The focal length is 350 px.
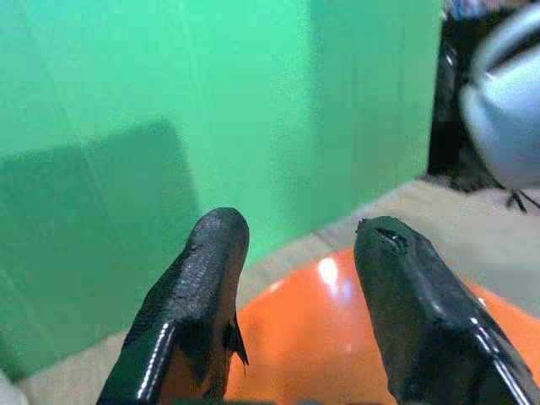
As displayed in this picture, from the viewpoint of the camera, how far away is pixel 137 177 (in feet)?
0.958

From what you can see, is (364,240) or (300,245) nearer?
(364,240)

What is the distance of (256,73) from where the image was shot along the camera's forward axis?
1.064 feet

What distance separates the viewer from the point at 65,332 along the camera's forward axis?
0.988 ft

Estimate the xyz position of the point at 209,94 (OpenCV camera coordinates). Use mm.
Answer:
(-57, -95, 304)

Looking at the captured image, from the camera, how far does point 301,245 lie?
0.422 meters

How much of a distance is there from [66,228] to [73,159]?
0.183ft

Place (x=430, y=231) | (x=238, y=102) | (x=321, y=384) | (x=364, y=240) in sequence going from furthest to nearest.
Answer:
(x=430, y=231), (x=238, y=102), (x=321, y=384), (x=364, y=240)

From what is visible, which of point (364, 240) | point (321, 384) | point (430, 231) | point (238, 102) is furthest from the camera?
point (430, 231)

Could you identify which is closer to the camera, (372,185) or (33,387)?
(33,387)

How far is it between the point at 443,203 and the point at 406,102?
148mm

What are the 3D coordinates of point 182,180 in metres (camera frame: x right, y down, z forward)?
(-0.084, -0.021, 0.318)

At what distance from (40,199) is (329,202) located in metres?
0.313

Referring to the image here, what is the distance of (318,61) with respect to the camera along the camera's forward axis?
362 mm

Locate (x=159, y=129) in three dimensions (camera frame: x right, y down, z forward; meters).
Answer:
(-0.096, -0.062, 0.289)

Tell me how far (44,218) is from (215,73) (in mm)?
179

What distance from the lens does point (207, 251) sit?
74mm

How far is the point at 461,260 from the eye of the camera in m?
0.373

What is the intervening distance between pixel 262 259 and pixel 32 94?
10.64 inches

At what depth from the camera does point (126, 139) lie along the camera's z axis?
0.276 m

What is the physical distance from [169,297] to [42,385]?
321 millimetres

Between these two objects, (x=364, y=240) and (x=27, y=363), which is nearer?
(x=364, y=240)

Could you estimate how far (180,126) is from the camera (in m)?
0.299
